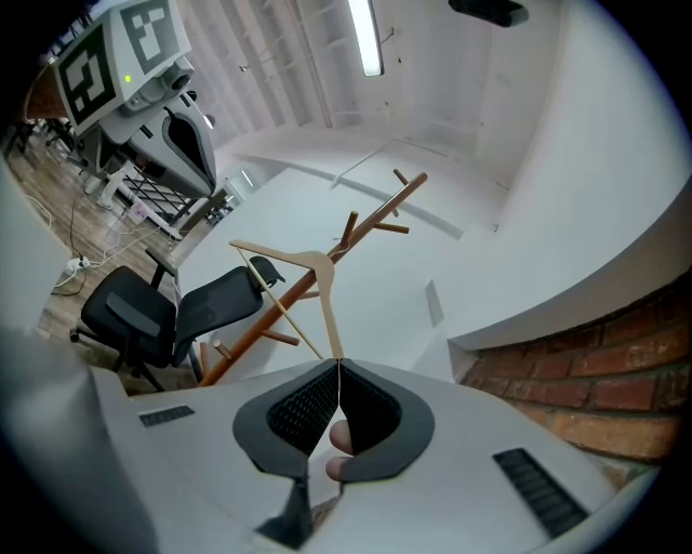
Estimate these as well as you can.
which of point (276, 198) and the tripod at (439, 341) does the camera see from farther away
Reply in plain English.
I can't see the tripod here.
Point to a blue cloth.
I don't see any blue cloth in this image.
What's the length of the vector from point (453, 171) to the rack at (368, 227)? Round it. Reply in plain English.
Somewhere around 141 cm.
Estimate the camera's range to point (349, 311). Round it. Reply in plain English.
About 91 cm.
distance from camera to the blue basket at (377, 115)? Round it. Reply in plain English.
I can't find the blue basket in this picture.
